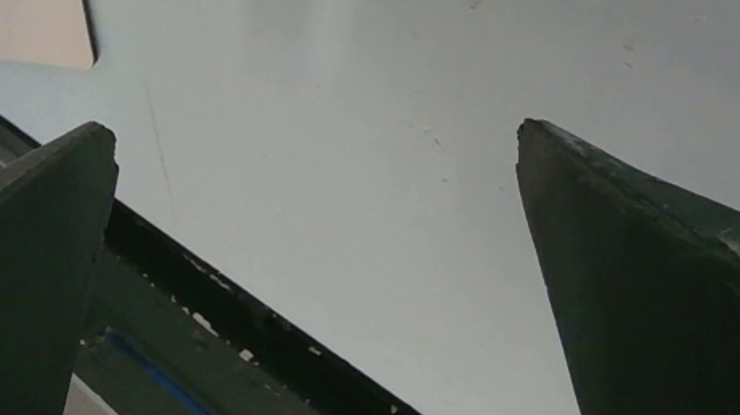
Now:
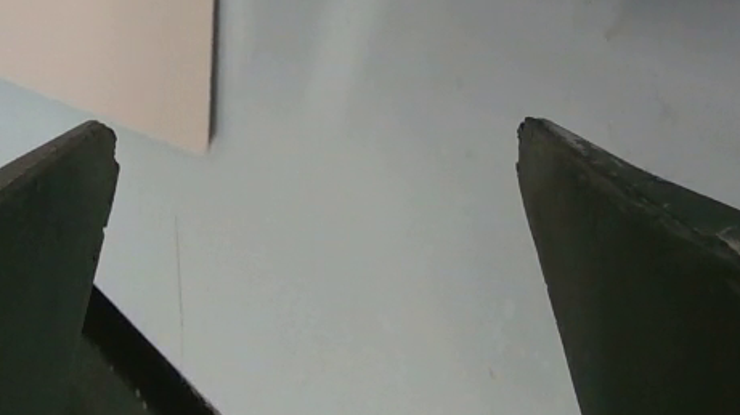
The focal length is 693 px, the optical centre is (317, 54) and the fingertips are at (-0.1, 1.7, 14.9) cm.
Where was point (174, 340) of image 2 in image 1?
[162, 196]
